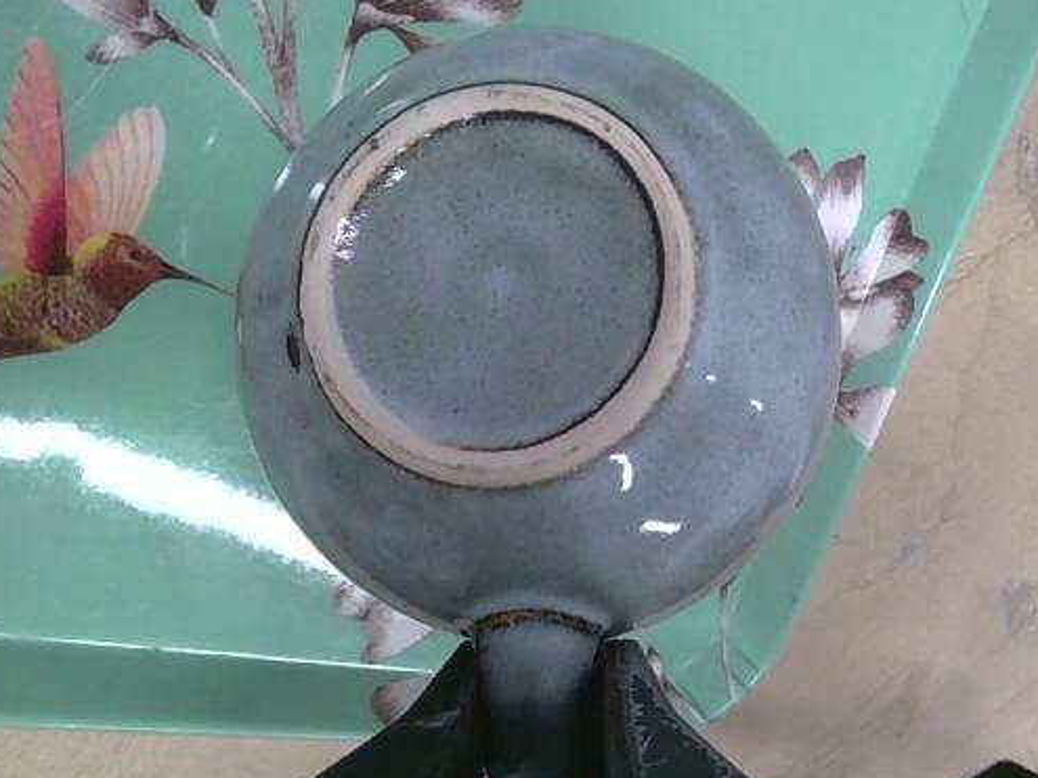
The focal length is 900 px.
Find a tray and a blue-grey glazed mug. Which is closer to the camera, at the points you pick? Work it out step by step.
Tray: at (7, 550), depth ≈ 18.4 cm
Blue-grey glazed mug: at (537, 290), depth ≈ 11.0 cm
Depths: 11.0 < 18.4
Closer to the camera: blue-grey glazed mug
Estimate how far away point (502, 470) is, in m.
0.113
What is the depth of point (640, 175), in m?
0.108
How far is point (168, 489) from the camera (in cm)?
19.4
